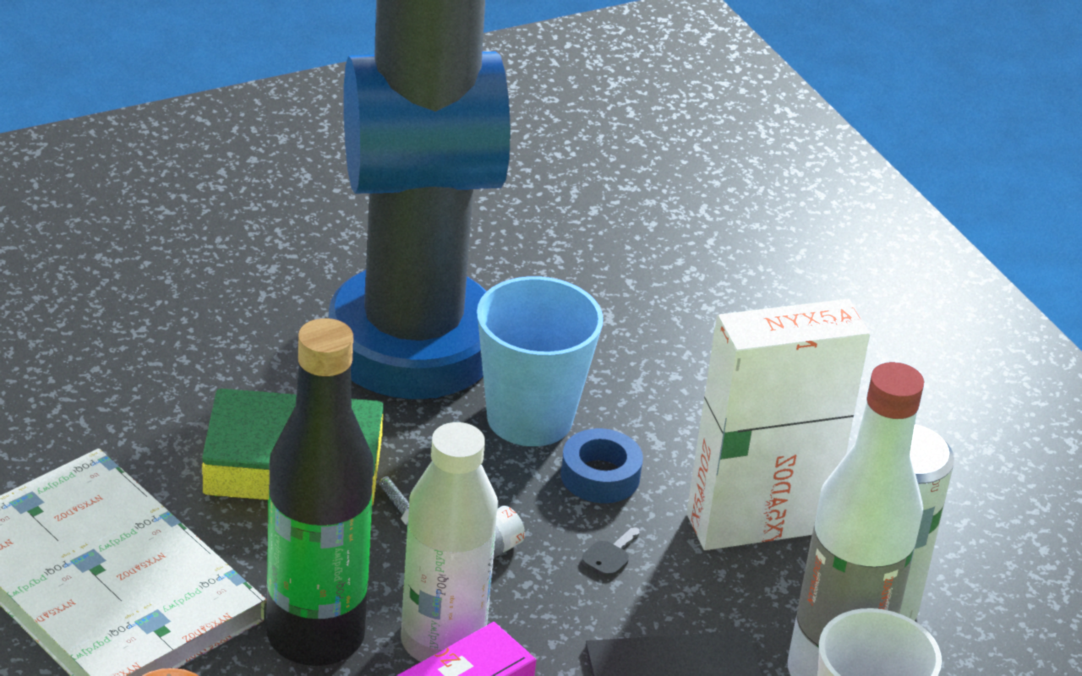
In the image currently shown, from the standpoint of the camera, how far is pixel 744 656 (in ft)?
5.190

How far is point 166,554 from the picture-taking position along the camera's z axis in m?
1.594

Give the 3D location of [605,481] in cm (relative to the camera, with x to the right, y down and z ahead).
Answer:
(4.2, 9.3, 167.7)

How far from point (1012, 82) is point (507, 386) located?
218.1 centimetres

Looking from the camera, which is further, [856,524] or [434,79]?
[434,79]

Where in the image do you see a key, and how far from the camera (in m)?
(609, 555), 1.645 m

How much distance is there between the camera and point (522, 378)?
1.681 meters

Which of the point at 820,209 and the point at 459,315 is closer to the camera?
the point at 459,315

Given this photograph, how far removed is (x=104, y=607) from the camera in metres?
1.555

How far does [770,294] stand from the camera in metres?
1.880

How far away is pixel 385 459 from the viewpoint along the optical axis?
1706 mm

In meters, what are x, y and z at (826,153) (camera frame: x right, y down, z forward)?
(0.224, -0.145, 2.028)

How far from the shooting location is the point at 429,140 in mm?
1639

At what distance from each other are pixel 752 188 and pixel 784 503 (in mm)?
397

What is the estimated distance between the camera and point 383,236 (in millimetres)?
1706

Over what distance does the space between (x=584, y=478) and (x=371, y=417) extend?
0.145 metres

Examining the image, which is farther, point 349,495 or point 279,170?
point 279,170

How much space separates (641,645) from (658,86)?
2.090 feet
